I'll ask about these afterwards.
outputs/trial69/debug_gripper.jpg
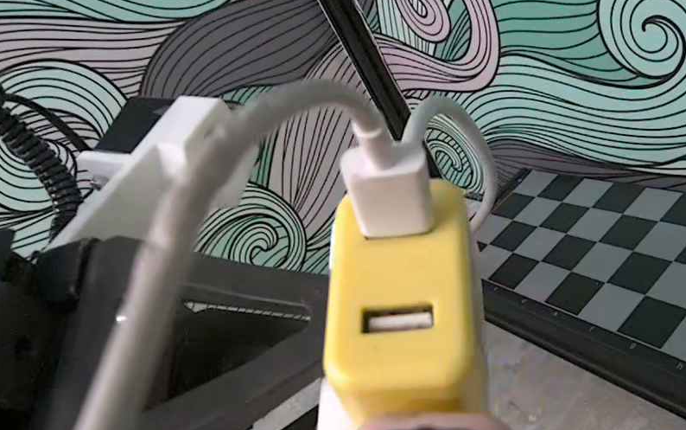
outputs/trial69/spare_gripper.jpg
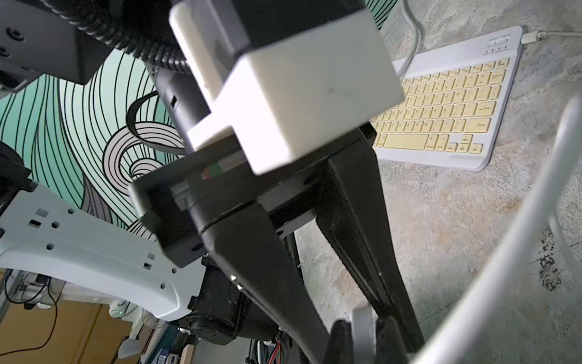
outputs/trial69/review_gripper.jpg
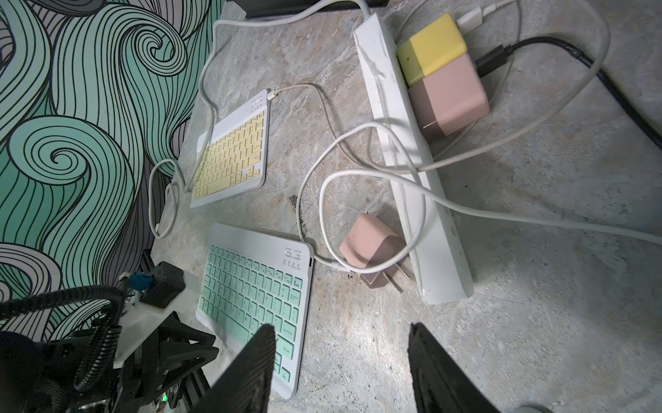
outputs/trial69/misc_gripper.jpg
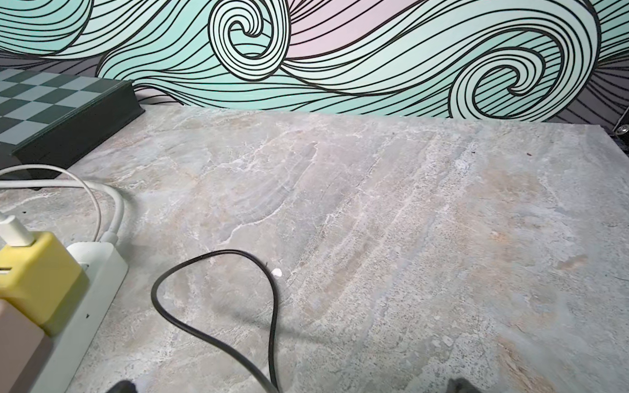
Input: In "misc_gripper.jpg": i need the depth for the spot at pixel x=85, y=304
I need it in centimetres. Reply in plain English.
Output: About 19.0 cm from the camera.
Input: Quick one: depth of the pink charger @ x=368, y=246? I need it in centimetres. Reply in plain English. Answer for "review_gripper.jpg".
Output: Depth: 18.3 cm.
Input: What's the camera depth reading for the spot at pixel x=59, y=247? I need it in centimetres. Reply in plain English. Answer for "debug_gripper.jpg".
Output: I'd estimate 18.1 cm.
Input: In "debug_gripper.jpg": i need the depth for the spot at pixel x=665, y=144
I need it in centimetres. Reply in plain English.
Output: Somewhere near 50.3 cm.
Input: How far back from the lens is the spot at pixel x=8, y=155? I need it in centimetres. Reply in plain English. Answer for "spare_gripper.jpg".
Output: Close to 38.1 cm.
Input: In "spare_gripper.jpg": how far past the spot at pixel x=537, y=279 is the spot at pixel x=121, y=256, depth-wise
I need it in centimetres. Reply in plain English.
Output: Just about 20.9 cm.
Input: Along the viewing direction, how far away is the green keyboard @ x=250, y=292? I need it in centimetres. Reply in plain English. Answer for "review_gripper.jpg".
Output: About 30.8 cm from the camera.
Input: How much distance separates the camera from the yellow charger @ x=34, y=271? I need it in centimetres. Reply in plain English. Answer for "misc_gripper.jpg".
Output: Roughly 15.8 cm from the viewpoint.
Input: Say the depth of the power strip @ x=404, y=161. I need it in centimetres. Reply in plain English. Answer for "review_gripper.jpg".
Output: Roughly 15.7 cm from the viewpoint.
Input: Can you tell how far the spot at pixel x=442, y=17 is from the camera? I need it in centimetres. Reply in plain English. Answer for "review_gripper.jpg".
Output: I'd say 17.9 cm.
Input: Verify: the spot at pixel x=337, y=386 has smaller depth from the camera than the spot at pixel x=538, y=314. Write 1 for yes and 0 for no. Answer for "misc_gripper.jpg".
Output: 1
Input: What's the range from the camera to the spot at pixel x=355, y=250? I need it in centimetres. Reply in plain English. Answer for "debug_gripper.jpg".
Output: Maybe 10.4 cm.
